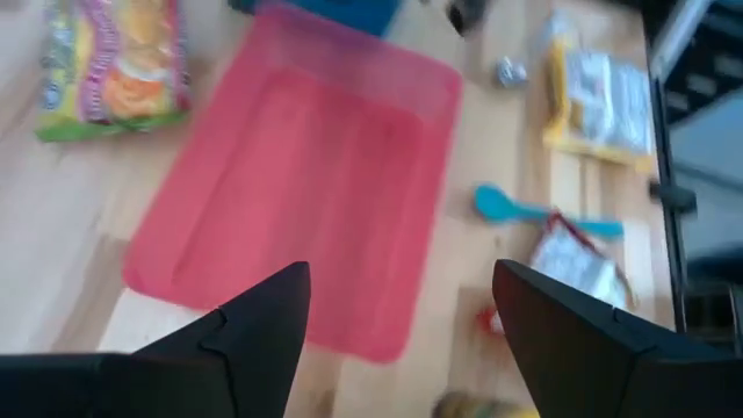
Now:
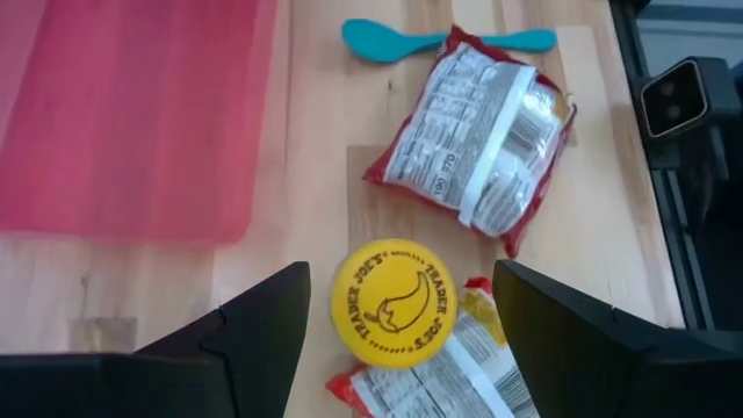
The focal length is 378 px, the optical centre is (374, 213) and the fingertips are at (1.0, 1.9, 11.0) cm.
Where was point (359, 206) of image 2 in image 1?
[461, 338]
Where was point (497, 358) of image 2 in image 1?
out of view
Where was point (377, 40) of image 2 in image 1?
[498, 205]
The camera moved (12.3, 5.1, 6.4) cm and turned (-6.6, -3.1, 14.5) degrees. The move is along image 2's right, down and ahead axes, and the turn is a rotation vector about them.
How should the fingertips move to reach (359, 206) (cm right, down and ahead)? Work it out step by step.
Same point in image 1: (461, 338)
Lens distortion: small
Without the rotation = (461, 338) rotated by (6.6, 3.1, -14.5) degrees = (503, 266)
Disparity in x = 503 - 359 = 144 px
Pixels from centre = 503 - 374 = 129 px
Depth = (focal length * move right - pixels from centre * move ahead) / disparity = (378 * 12.3 - 129 * 6.4) / 144 = (4649.4 - 825.6) / 144 = 3823.8 / 144 = 26.6 cm
Right of the camera = (x - centre x) * depth / focal length = (359 - 374) * 26.6 / 378 = -1.1 cm
Down from the camera = (y - centre y) * depth / focal length = (206 - 213) * 26.6 / 378 = -0.5 cm
From the fingertips = (right, down, depth) - fingertips = (-1.1, -0.5, 26.6) - (1.0, 1.9, 11.0) = (-2.1, -2.4, 15.6) cm
Between the fingers? no
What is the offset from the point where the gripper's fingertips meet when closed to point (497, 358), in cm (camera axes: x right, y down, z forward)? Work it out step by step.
Same point in image 1: out of view, so can't triangulate
Depth by eye ≈ 20.2 cm
Right of the camera = (x - centre x) * depth / focal length = (497 - 374) * 20.2 / 378 = 6.6 cm
Down from the camera = (y - centre y) * depth / focal length = (358 - 213) * 20.2 / 378 = 7.7 cm
From the fingertips = (right, down, depth) - fingertips = (6.6, 7.7, 20.2) - (1.0, 1.9, 11.0) = (5.6, 5.8, 9.2) cm
Between the fingers? no
